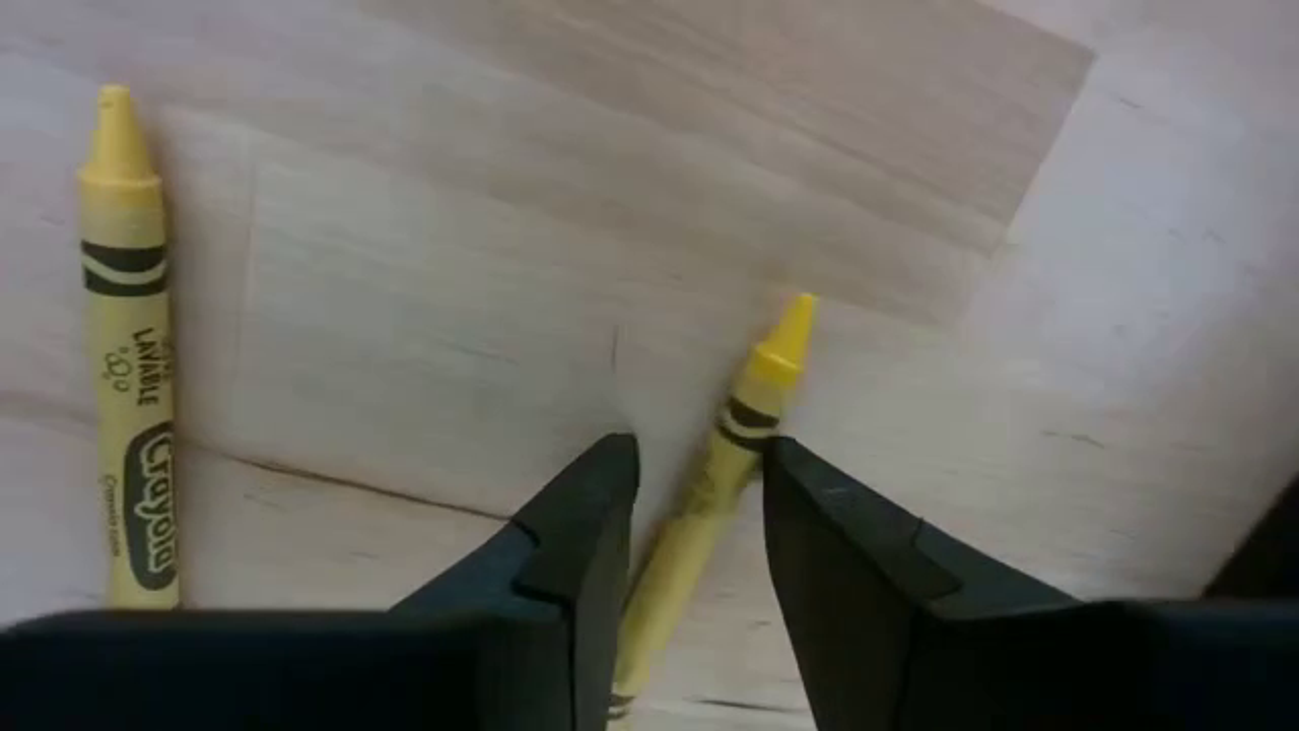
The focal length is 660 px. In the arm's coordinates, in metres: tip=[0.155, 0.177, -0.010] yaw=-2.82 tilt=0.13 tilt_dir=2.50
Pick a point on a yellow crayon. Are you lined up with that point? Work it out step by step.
Yellow crayon: pixel (756, 386)
Where the gripper would land: (710, 475)
Offset right in the picture ≈ 0.005 m
Offset up in the picture ≈ 0.018 m
Picture right, in the arm's axes = (cos(yaw), sin(yaw)) = (cos(-2.82), sin(-2.82)) = (-0.949, -0.316)
Picture up, in the arm's axes = (-sin(yaw), cos(yaw)) = (0.316, -0.949)
Move = offset right * picture right + offset up * picture up = 0.005 * (-0.949, -0.316) + 0.018 * (0.316, -0.949) = (0.001, -0.019) m
Goal = tip + move = (0.155, 0.177) + (0.001, -0.019) = (0.156, 0.158) m
Distance to move = sqrt(0.001^2 + (-0.019)^2) = 0.019 m
Lined up (within 0.02 m)? 0.019 < 0.02, so yes
